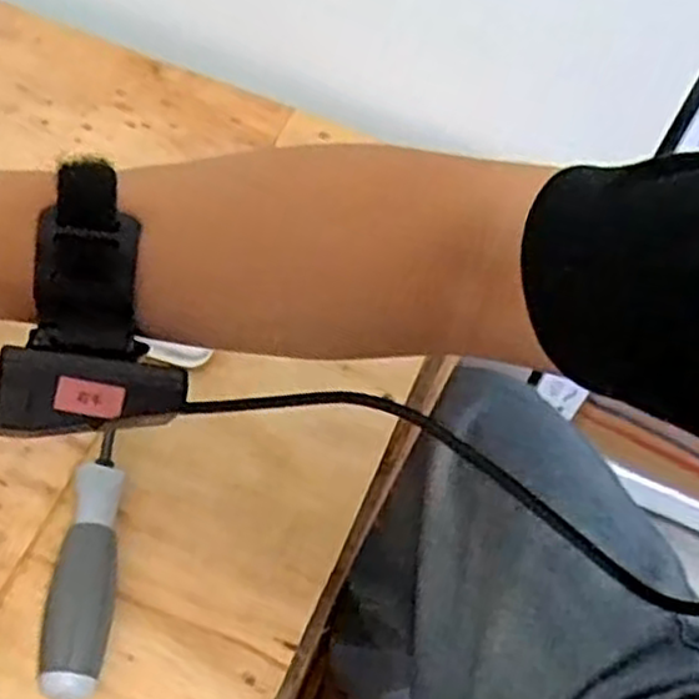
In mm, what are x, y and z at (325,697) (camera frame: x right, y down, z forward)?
(-26, 359, 909)

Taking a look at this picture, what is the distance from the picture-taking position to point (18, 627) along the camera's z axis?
1.403 ft

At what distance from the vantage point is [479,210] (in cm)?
31.3

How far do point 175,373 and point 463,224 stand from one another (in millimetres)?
120

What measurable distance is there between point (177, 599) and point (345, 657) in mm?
481

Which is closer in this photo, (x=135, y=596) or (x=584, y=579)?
(x=135, y=596)

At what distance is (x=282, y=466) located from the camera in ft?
1.59

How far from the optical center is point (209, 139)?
60.4cm

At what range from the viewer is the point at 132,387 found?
323mm

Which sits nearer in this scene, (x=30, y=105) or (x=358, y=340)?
(x=358, y=340)

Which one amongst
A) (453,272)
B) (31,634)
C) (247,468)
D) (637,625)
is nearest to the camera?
(453,272)

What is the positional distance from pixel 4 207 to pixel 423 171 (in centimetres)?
14.9

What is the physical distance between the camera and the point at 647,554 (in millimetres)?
594

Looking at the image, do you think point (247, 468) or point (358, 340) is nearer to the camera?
point (358, 340)

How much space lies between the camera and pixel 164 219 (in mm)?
307

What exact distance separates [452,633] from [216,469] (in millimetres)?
224

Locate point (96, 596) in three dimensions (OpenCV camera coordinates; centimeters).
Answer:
(-12.2, 11.9, 41.4)

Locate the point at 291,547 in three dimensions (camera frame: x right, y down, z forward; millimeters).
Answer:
(-31, 104, 462)

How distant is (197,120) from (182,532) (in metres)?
0.30

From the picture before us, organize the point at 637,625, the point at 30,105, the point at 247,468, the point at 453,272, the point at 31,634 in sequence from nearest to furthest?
the point at 453,272
the point at 31,634
the point at 247,468
the point at 637,625
the point at 30,105

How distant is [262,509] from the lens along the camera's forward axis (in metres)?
0.47

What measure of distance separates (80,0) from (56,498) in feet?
1.34

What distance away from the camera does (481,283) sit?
12.44 inches
